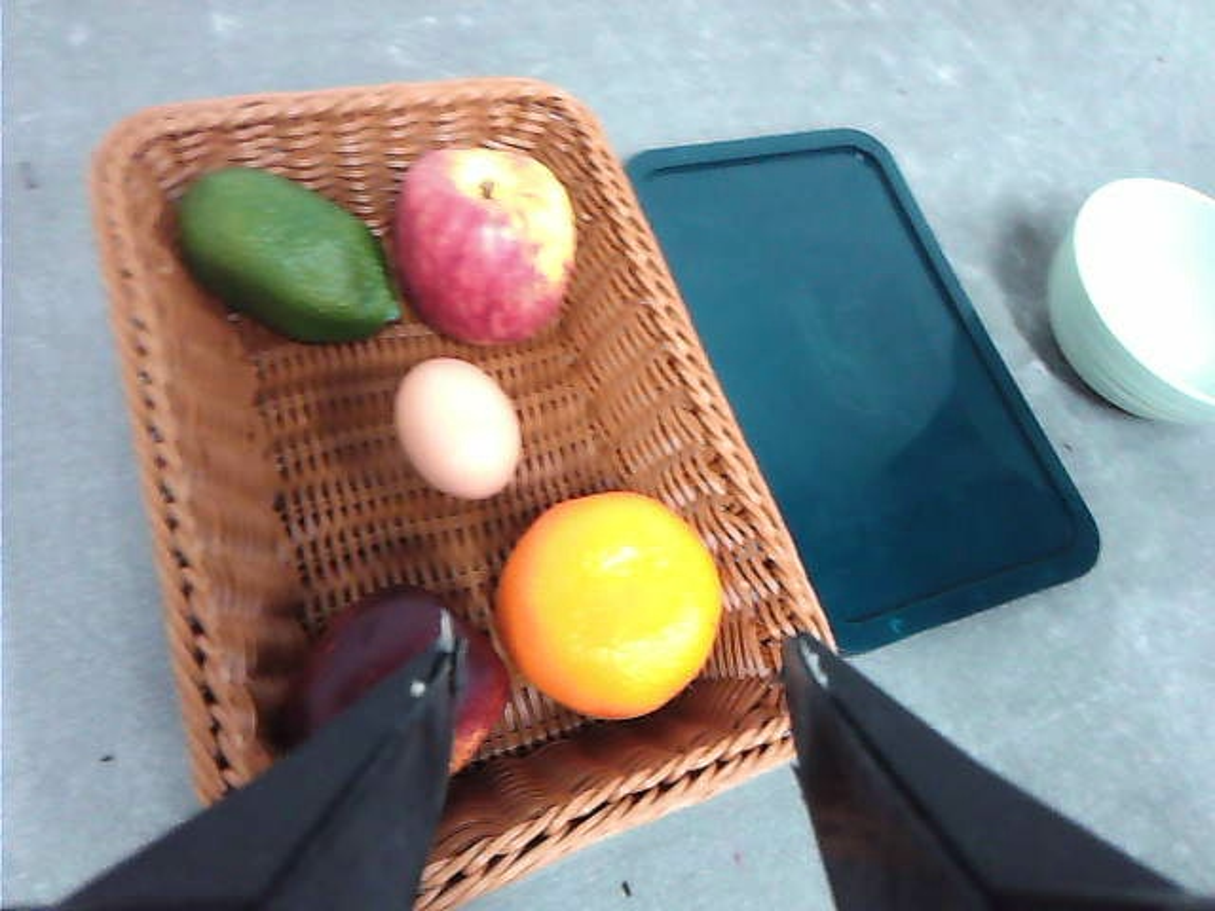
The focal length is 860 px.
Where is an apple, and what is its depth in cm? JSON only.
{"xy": [483, 213], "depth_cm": 31.7}
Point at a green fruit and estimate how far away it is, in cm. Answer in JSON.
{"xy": [285, 255], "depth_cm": 31.6}
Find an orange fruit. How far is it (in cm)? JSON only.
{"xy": [610, 589], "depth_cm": 27.9}
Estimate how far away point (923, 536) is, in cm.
39.5
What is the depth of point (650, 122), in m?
0.471
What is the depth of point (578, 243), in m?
0.378
